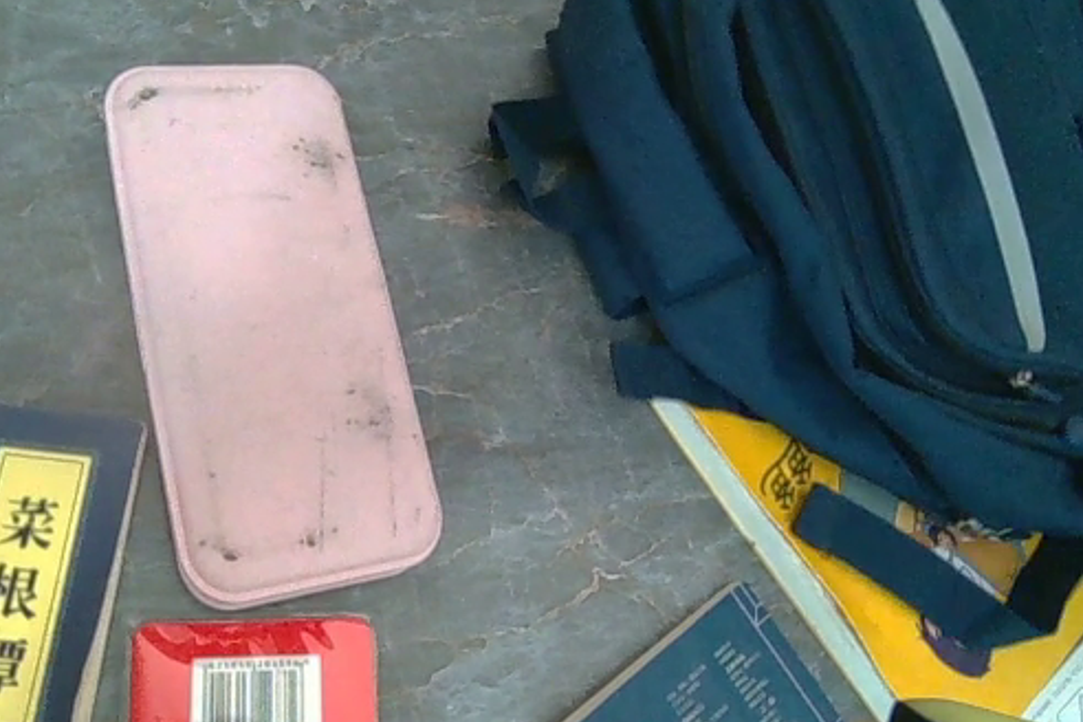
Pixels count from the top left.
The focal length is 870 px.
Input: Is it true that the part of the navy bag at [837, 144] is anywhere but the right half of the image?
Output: no
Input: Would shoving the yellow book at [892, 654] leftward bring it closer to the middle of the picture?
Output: yes
